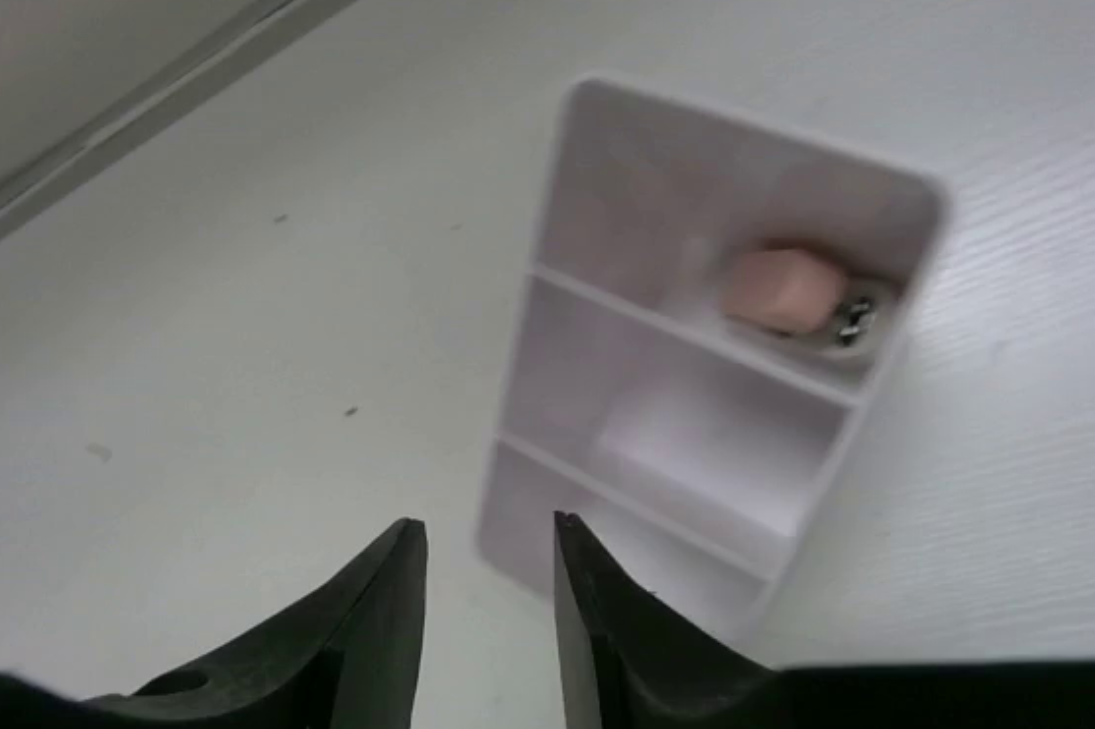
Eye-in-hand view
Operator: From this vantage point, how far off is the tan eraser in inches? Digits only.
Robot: 9.3
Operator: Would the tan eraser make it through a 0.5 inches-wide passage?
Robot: no
